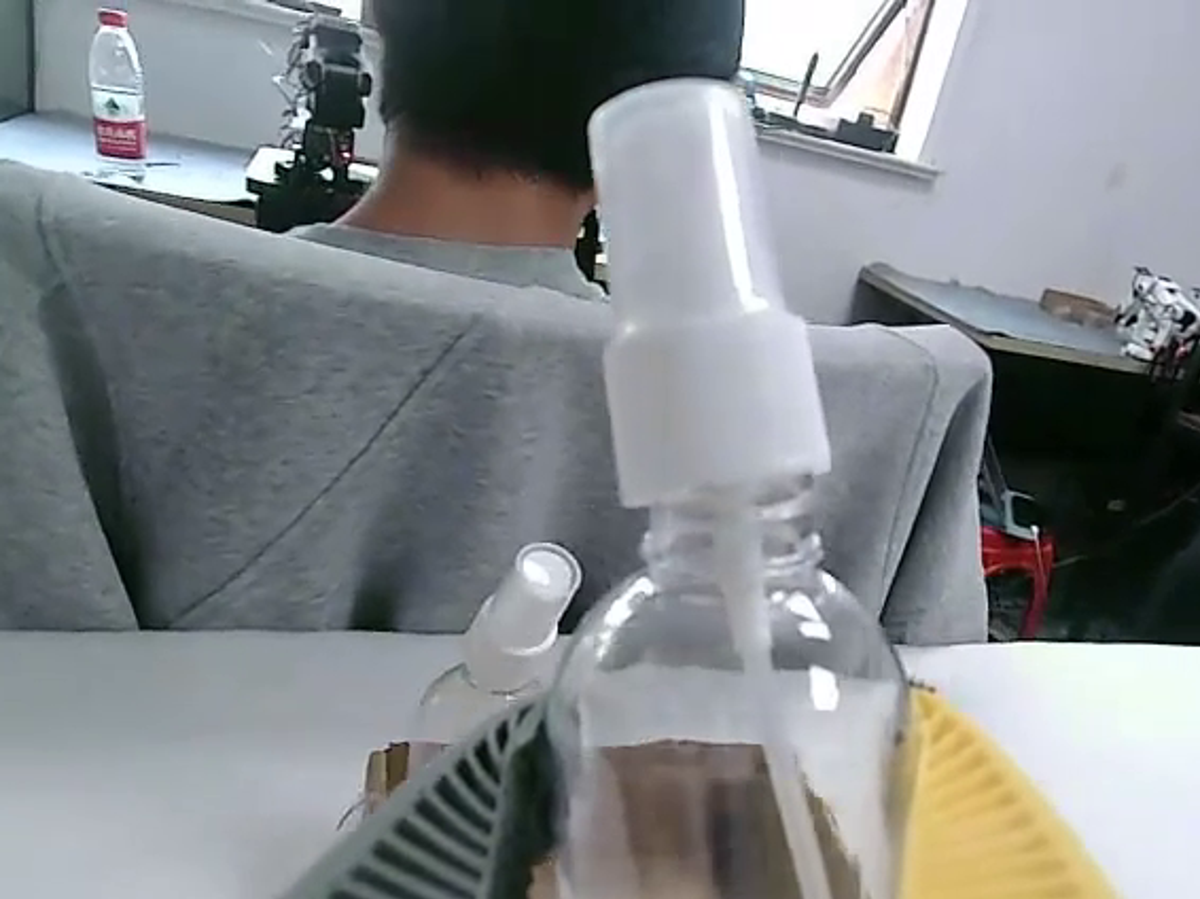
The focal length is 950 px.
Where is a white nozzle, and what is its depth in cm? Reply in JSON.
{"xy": [713, 393], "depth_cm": 9.4}
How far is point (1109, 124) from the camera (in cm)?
259.3
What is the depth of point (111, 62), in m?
1.645
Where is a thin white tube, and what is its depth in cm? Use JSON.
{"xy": [736, 539], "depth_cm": 9.7}
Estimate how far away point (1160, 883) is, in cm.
43.2
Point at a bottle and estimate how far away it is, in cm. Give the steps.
Pixel: (115, 64)
Endpoints: (93, 96), (143, 92)
Size in pixels = √((143 − 93)² + (96 − 92)²) = 50 px
True size ≈ 8.4 cm
Distance from the camera = focal length × true size ÷ size in pixels = 950 × 8.4 ÷ 50 = 159.6 cm
